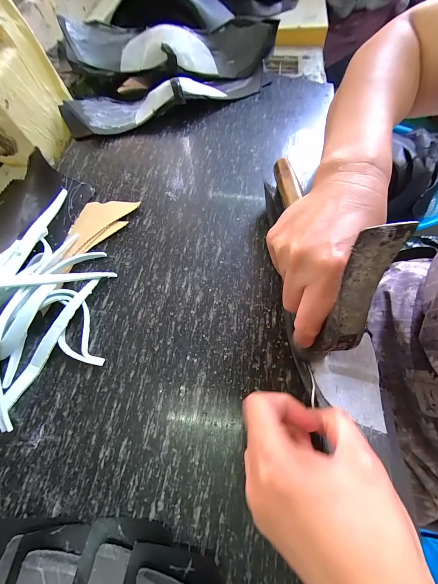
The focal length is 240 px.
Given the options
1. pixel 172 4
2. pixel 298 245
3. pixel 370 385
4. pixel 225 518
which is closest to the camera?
pixel 298 245

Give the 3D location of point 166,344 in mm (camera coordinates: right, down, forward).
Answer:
(-51, 52, 238)

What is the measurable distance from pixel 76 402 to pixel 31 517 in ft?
0.27

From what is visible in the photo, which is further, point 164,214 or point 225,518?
point 164,214

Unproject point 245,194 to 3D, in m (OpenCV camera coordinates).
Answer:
(0.035, -0.127, 0.314)

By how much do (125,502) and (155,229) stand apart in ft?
0.87

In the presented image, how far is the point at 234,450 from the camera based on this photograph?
7.89 inches

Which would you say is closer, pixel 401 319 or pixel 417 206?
pixel 401 319

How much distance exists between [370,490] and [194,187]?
0.33 meters

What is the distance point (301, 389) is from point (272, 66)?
0.62 metres

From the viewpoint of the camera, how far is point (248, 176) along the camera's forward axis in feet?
1.08

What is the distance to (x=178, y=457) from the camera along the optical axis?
20.0cm

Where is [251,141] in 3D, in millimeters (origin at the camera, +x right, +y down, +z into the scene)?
(49, -226, 364)

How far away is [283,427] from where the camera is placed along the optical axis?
0.14m

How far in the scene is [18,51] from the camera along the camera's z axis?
307mm

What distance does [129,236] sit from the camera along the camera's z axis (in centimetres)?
29.4

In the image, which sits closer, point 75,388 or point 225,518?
point 225,518

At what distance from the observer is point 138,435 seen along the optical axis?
0.21 m

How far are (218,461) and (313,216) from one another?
0.669ft

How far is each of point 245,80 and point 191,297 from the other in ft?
1.39

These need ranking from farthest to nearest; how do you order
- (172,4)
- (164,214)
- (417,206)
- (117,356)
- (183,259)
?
(417,206)
(172,4)
(164,214)
(183,259)
(117,356)

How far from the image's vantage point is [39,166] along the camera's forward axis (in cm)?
32.4

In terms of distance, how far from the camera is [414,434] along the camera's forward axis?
1.010 feet
